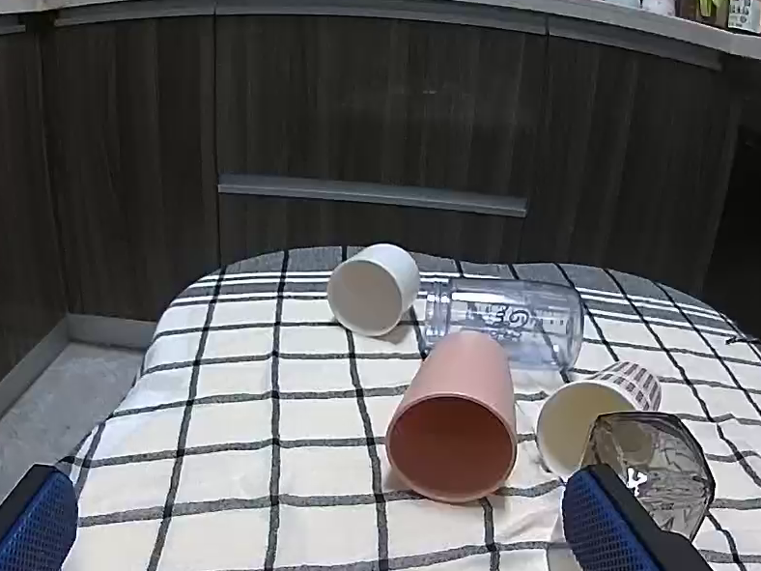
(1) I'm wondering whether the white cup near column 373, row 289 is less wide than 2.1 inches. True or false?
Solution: False
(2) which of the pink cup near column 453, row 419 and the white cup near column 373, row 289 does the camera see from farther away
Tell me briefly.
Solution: Looks like the white cup.
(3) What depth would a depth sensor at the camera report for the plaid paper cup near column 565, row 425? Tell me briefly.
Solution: It's about 13.4 inches away.
